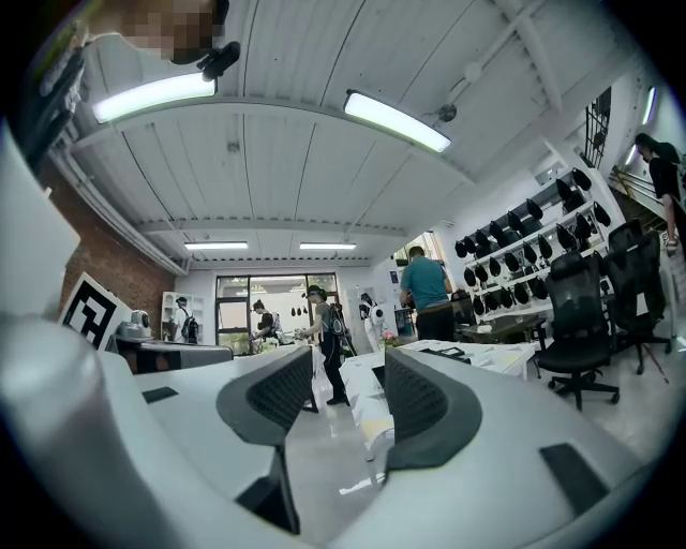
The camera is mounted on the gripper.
pixel (332,157) camera depth = 1.73 m
pixel (386,249) camera depth = 4.46 m
pixel (418,148) camera depth = 1.52 m
pixel (370,221) camera depth = 3.22 m
